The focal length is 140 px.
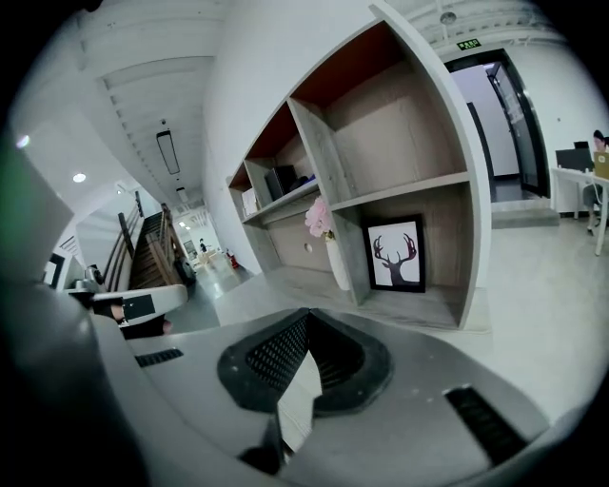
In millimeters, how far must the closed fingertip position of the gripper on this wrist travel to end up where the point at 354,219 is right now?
297

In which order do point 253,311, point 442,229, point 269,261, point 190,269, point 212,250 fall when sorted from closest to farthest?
point 442,229 < point 253,311 < point 269,261 < point 190,269 < point 212,250

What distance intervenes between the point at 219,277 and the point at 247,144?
8.777 feet

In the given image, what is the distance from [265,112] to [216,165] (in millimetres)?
1282

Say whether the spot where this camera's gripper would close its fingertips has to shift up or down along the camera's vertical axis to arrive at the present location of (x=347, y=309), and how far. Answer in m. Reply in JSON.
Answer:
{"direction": "down", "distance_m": 0.136}

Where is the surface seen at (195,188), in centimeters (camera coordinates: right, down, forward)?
(-304.8, -137.3, 313.8)

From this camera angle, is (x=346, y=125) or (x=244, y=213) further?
(x=244, y=213)

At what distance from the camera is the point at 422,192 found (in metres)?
0.259

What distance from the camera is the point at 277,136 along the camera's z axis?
0.397 m

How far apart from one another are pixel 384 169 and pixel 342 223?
6.42 inches

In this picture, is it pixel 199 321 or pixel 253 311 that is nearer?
pixel 253 311

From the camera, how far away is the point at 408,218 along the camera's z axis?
0.964 ft

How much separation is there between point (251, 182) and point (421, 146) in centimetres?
51.8

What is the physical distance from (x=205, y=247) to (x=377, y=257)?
4273 millimetres

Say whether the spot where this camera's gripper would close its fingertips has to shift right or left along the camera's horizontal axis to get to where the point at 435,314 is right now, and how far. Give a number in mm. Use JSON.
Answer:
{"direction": "right", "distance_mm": 280}

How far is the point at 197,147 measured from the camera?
187.1cm

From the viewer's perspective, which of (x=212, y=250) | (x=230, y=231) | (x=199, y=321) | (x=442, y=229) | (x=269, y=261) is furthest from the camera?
(x=212, y=250)

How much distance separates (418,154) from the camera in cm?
23.0

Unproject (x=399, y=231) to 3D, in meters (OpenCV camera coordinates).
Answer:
(0.218, -0.021, 0.317)

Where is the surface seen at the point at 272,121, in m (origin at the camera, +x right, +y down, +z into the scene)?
(-0.097, -0.313, 0.309)

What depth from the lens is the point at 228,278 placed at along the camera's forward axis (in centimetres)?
234.8

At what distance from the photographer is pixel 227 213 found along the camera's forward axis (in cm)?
172.5

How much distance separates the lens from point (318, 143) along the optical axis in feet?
0.936

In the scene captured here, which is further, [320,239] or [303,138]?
[320,239]

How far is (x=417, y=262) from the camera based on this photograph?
0.302 metres

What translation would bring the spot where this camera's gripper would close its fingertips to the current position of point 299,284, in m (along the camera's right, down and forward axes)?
(-0.035, 0.133, 0.473)

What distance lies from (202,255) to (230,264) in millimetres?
1069
